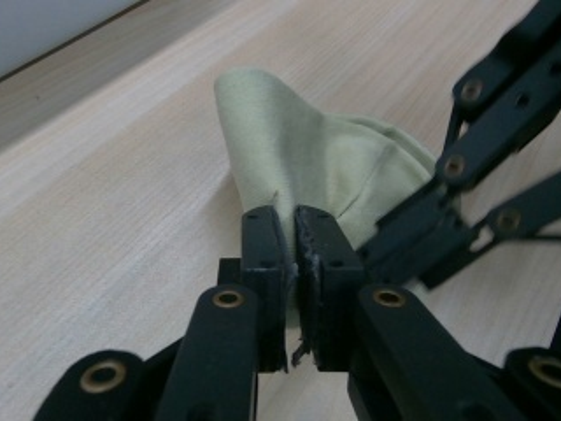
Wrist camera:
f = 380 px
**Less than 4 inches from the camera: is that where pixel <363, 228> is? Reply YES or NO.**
NO

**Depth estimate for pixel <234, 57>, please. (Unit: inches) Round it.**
8 inches

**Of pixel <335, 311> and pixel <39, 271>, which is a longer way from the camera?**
pixel <39, 271>

